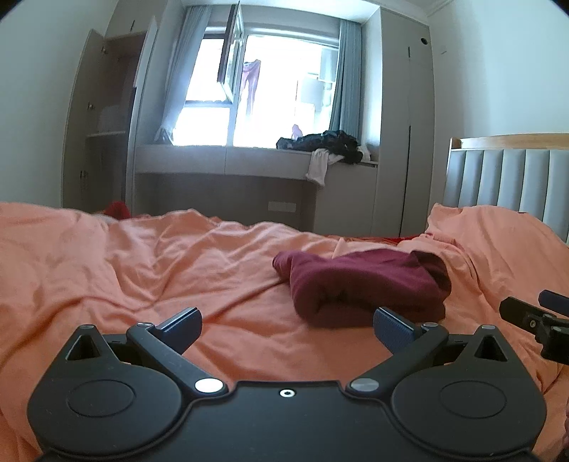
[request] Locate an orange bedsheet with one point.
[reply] (177, 269)
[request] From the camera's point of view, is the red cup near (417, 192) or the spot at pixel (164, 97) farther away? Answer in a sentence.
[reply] I can't see the red cup here.
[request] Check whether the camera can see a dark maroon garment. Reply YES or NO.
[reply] YES
